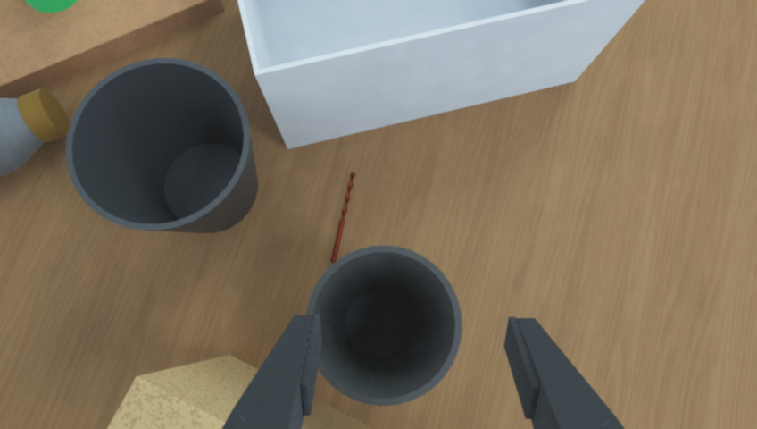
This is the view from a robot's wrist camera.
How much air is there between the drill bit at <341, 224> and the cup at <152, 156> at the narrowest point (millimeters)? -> 56mm
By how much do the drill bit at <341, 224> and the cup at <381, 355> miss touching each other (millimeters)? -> 22mm
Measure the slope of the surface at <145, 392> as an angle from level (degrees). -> 0°
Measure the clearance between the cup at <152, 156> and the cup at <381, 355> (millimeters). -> 63mm
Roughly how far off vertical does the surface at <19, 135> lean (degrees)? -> 34°
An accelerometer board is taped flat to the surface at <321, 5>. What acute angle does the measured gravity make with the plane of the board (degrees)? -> 90°
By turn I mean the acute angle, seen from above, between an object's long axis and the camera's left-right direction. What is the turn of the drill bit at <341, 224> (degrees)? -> 78°
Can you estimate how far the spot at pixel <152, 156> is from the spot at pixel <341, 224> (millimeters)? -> 122mm
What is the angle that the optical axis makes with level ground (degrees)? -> 78°
